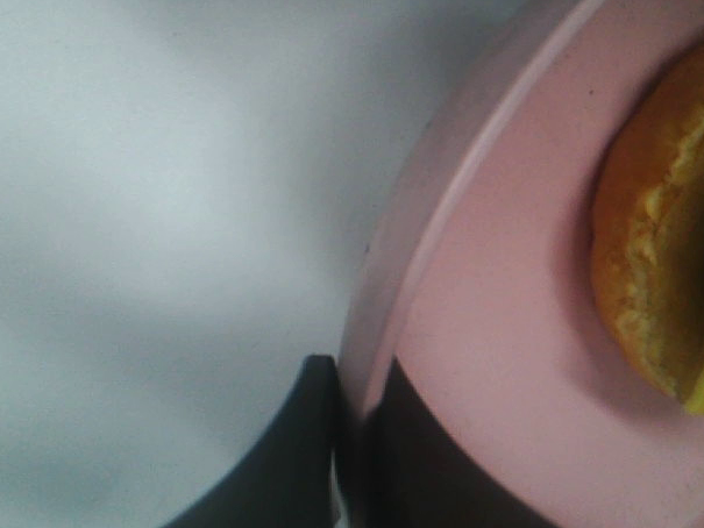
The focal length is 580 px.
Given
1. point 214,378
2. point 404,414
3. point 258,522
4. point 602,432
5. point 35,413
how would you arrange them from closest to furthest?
point 258,522 → point 404,414 → point 602,432 → point 35,413 → point 214,378

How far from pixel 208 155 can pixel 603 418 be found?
142 millimetres

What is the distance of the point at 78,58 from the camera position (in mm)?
166

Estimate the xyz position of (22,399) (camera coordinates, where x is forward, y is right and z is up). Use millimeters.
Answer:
(191, -107, -44)

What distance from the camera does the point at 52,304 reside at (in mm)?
185

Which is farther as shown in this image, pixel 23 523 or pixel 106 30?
pixel 23 523

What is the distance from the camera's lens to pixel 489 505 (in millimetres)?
70

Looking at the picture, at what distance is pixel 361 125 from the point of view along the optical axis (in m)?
0.212

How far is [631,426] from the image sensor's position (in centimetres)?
16.3

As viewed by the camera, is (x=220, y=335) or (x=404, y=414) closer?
(x=404, y=414)

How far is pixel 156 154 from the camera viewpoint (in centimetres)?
18.4

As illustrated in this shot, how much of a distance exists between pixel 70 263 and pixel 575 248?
148 millimetres

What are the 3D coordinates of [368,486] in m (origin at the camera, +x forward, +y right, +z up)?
(0.099, 0.003, -0.037)

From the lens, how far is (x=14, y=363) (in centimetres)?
18.6

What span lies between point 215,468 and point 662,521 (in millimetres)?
156

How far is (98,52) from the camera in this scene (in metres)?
0.167

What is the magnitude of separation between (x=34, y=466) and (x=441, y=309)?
6.30 inches
